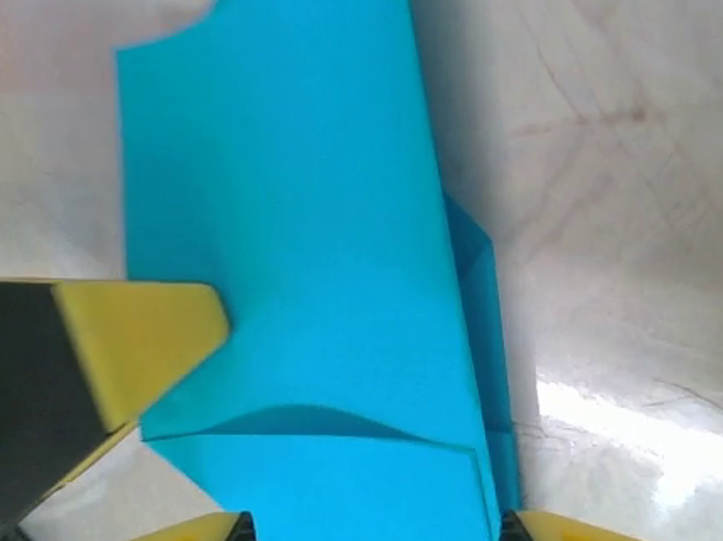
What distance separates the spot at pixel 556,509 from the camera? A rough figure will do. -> 13 cm
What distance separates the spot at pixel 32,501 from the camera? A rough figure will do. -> 14 cm
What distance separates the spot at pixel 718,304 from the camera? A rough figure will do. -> 10 cm
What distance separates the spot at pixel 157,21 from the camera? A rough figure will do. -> 19 cm
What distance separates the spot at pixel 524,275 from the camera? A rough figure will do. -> 13 cm
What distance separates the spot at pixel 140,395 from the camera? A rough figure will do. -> 15 cm
